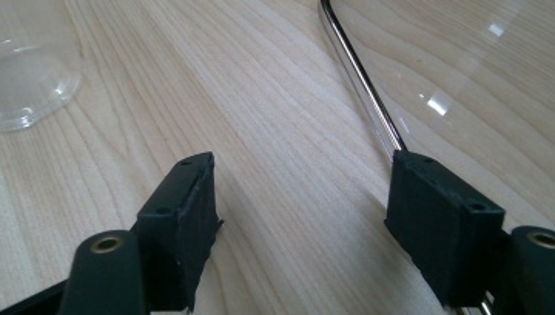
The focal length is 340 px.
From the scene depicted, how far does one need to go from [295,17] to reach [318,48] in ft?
0.07

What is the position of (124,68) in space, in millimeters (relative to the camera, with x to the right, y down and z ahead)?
(-65, -38, 141)

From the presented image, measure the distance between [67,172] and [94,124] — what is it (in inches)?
0.82

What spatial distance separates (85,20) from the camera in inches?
6.18

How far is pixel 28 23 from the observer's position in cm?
15.7

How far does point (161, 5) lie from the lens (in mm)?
162

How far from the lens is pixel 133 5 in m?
0.16

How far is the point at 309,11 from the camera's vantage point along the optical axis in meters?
0.16

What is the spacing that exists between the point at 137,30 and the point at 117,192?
8.3 centimetres

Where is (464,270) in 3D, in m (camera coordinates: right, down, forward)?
(0.037, 0.022, 0.067)

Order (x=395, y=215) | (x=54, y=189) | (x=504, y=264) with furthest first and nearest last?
(x=54, y=189), (x=395, y=215), (x=504, y=264)

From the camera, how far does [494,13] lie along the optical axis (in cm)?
15.7

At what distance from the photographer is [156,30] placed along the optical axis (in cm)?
15.3

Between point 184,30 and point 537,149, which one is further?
point 184,30

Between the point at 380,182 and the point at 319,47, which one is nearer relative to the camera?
the point at 380,182

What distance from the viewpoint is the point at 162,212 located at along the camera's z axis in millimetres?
64

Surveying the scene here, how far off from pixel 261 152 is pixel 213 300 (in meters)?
0.05

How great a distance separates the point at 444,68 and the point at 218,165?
0.332ft

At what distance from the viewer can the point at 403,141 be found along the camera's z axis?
0.12m

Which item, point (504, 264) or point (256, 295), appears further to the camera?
point (256, 295)

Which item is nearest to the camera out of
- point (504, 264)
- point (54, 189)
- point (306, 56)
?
point (504, 264)

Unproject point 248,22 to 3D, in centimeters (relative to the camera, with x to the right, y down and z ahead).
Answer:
(-1.3, -6.3, 15.5)

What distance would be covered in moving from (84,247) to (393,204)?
0.07 meters
